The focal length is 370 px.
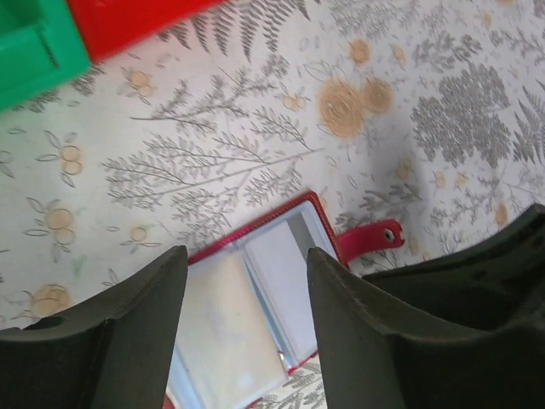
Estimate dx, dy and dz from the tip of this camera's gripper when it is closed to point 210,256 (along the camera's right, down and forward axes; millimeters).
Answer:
(-28, 12, 76)

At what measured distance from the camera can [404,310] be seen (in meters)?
0.087

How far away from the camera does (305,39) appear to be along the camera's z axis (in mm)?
281

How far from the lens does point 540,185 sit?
1.373ft

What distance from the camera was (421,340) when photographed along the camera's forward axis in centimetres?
5.9

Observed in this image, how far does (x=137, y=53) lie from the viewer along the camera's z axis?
219 millimetres

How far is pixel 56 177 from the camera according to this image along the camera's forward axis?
193 millimetres

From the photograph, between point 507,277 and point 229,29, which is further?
point 229,29

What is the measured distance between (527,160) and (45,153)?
45.7cm

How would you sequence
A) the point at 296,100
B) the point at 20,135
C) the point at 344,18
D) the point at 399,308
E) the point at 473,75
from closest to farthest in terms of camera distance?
the point at 399,308, the point at 20,135, the point at 296,100, the point at 344,18, the point at 473,75

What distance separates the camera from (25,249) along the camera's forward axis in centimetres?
18.3

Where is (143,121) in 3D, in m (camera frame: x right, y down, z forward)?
(-0.078, -0.050, 0.218)

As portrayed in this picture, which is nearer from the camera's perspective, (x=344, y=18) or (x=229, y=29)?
(x=229, y=29)

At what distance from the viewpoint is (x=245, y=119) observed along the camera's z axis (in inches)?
9.88

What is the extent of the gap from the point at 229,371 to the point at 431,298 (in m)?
0.129

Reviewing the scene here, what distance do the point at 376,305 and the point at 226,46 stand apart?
8.45 inches

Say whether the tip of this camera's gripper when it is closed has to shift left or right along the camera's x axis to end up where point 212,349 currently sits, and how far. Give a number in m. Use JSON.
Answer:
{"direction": "left", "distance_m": 0.025}

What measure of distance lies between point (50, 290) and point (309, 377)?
178 mm

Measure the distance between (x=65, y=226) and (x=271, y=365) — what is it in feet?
0.484

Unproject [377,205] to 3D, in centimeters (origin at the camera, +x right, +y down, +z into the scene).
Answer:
(8.5, 0.1, 30.2)

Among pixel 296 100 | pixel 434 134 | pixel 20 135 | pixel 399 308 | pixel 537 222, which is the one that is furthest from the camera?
pixel 434 134

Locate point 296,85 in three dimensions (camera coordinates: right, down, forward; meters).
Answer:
(0.018, -0.088, 0.273)

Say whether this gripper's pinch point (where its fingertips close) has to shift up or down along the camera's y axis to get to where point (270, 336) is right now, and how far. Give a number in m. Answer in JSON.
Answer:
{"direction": "down", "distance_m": 0.063}

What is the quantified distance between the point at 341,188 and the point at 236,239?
0.318 ft

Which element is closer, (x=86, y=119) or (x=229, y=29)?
(x=86, y=119)

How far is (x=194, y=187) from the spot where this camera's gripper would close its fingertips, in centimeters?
9.6

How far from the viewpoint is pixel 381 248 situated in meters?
0.285
